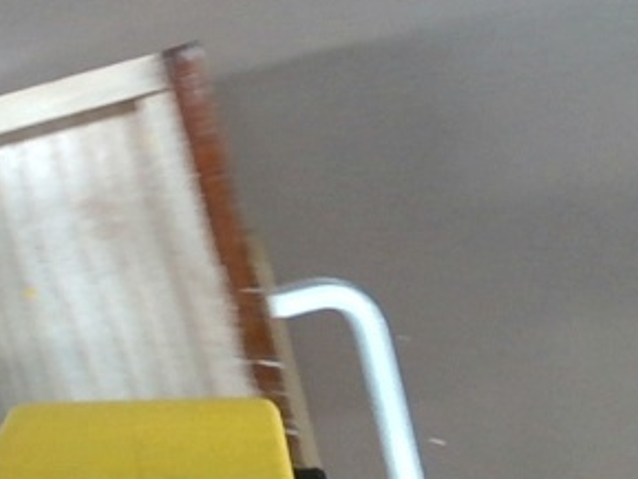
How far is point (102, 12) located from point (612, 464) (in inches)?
12.83

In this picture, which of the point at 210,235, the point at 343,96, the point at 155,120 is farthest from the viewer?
the point at 343,96

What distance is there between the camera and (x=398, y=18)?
1.280ft

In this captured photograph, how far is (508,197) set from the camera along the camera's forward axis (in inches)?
16.16

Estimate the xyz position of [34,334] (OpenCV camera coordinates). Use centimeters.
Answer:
(-8.7, 2.9, 25.4)

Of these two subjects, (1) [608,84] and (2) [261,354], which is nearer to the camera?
(2) [261,354]

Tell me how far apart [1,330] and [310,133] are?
0.619 feet

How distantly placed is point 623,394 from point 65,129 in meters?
0.308

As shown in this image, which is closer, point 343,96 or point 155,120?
point 155,120

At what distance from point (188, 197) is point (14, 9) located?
0.190 m

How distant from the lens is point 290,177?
0.402 m

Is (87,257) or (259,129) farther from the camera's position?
(259,129)

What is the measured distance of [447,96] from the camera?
15.70 inches

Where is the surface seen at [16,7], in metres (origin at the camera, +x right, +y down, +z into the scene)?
(-0.140, -0.108, 0.377)

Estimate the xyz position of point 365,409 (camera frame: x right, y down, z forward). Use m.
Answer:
(0.021, 0.082, 0.427)

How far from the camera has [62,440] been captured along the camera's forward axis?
0.455ft

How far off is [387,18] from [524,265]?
0.132 m

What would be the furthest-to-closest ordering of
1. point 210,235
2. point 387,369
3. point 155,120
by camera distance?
point 387,369
point 155,120
point 210,235

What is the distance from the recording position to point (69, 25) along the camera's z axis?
0.380 m

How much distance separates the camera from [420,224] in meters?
0.410

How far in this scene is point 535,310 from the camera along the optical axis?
1.385ft

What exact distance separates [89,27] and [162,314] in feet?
0.604

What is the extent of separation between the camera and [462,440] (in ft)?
1.422
